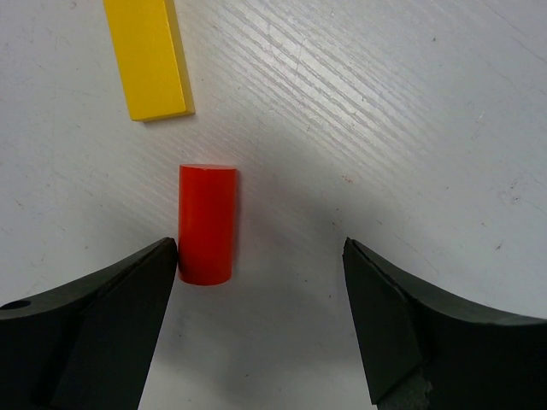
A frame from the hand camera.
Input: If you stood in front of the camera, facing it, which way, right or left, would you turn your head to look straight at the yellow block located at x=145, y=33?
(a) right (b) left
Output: (a)
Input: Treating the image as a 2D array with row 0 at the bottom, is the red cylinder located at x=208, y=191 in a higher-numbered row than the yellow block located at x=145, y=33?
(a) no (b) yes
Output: (a)
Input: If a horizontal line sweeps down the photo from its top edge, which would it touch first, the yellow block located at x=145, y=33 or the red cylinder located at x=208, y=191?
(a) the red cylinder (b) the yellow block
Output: (b)
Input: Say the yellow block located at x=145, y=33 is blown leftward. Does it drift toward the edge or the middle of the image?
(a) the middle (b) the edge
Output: (b)
